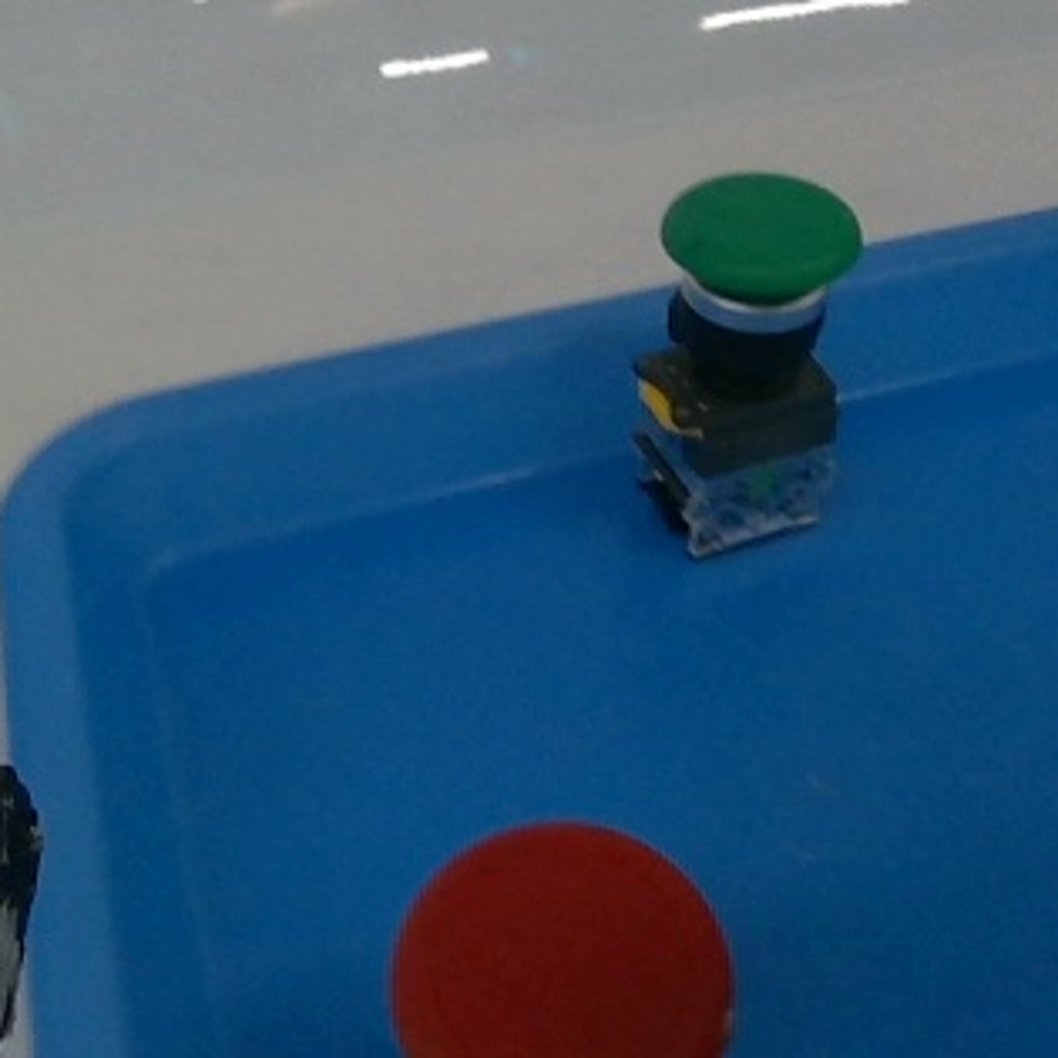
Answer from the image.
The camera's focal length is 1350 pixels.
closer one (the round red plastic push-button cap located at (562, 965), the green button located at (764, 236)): round red plastic push-button cap
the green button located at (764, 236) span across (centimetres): 3.8
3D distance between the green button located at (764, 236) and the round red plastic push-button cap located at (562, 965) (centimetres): 15.3
